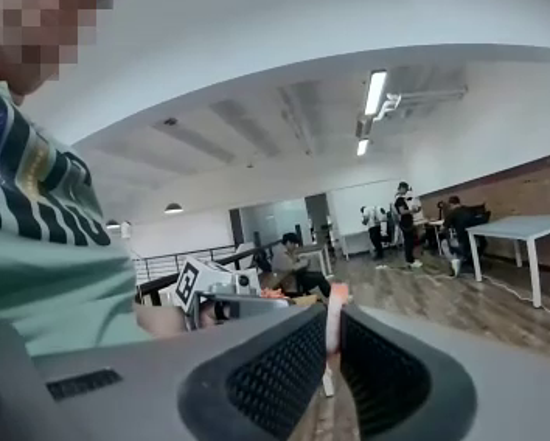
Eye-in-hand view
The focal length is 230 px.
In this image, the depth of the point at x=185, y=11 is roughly 1.4 m.
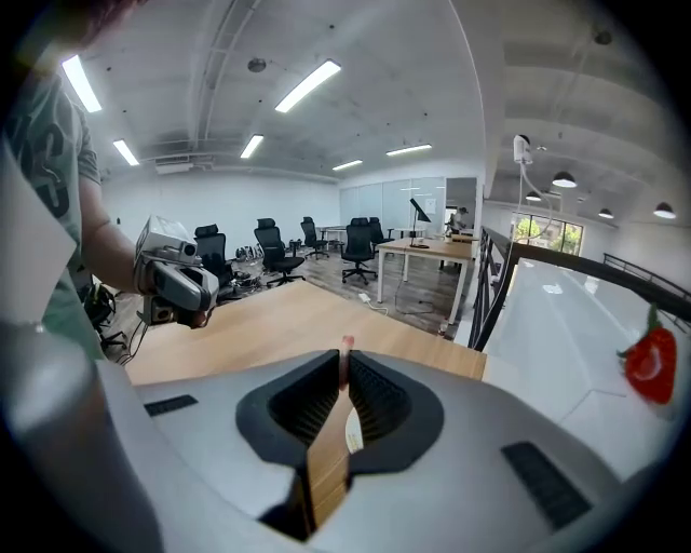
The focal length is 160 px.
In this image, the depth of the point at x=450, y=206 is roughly 4.3 m.
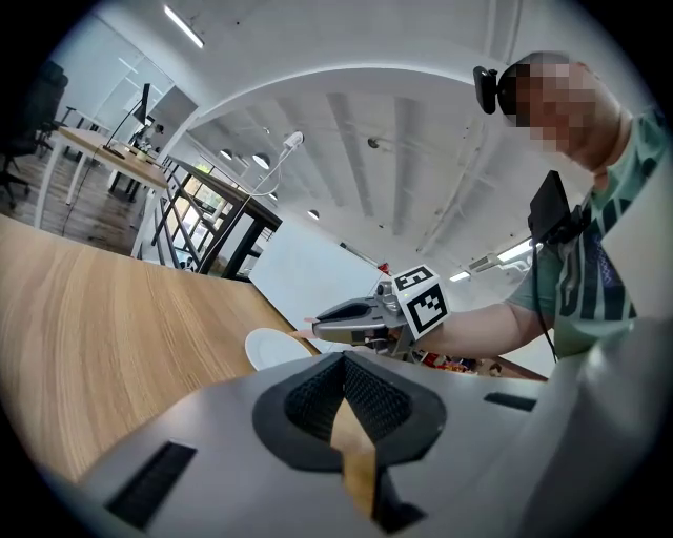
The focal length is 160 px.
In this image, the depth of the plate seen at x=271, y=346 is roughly 0.3 m.
